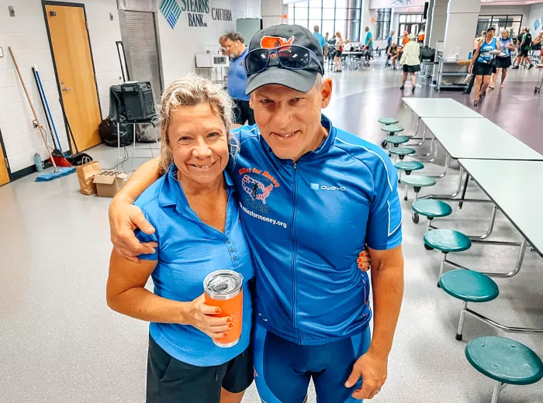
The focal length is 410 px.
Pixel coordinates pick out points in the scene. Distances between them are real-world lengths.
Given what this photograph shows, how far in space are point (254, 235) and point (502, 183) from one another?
2.53m

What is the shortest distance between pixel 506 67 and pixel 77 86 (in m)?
11.6

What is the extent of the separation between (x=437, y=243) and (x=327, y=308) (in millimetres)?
1953

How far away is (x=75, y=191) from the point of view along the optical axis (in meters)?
5.36

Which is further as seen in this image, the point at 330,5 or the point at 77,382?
the point at 330,5

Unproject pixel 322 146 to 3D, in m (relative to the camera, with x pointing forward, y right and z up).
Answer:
(1.25, 0.15, 0.17)

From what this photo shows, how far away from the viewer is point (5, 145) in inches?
219

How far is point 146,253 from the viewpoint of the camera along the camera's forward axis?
1.19 m

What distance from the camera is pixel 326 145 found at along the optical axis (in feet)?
4.09

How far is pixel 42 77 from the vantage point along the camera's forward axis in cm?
608

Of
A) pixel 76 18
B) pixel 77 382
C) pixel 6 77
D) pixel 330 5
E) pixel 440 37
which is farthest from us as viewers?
pixel 330 5

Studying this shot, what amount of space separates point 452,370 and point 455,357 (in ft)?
0.42

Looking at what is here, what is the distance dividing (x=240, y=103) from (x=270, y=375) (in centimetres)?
452

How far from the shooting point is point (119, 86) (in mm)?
6273

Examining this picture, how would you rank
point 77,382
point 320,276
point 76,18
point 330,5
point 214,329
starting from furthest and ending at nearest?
point 330,5 → point 76,18 → point 77,382 → point 320,276 → point 214,329

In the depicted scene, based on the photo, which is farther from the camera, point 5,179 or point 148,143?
point 148,143

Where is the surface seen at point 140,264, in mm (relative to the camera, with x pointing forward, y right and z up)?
(1224, -390, -187)

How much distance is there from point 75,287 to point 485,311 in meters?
3.12

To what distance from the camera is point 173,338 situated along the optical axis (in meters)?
1.34

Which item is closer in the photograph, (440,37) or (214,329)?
(214,329)

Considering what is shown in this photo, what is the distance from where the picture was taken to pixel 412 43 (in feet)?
37.4

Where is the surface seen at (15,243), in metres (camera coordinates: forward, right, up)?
(4.01, -2.48, -0.41)

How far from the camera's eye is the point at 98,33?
7156 mm
